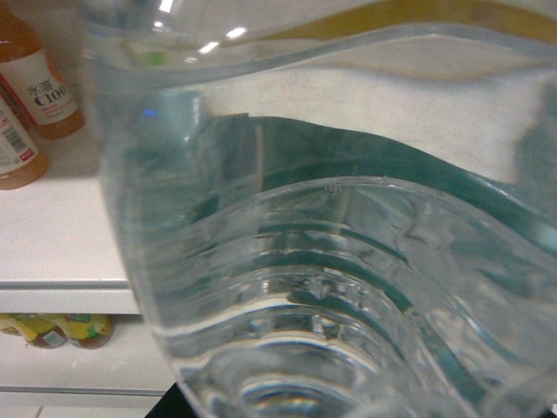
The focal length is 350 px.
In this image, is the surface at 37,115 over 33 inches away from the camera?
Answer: no
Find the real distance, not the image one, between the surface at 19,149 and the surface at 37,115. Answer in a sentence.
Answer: The vector from the surface at 19,149 to the surface at 37,115 has a length of 8.2 centimetres.
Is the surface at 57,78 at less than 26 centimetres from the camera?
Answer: no
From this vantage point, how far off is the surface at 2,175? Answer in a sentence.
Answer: The depth of the surface at 2,175 is 38.4 centimetres.
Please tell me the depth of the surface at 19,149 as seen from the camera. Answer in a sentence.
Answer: Relative to the camera, the surface at 19,149 sits at a depth of 38.3 centimetres.
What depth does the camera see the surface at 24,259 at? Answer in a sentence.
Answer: The surface at 24,259 has a depth from the camera of 32.7 centimetres.
